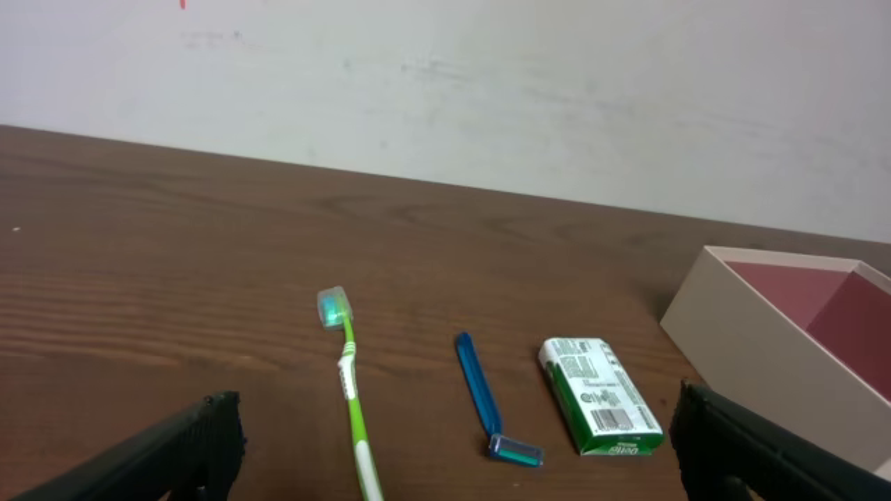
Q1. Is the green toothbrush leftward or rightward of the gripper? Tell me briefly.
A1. Left for the green toothbrush.

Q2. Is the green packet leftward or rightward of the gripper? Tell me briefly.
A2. Right for the green packet.

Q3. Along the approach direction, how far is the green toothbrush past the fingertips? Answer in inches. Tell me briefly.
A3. Still 8.6 in.

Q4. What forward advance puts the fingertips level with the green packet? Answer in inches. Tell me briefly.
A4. 5.6 in in the pointing direction.

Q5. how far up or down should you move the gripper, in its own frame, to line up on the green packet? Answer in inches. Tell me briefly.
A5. Go 6.0 in down.

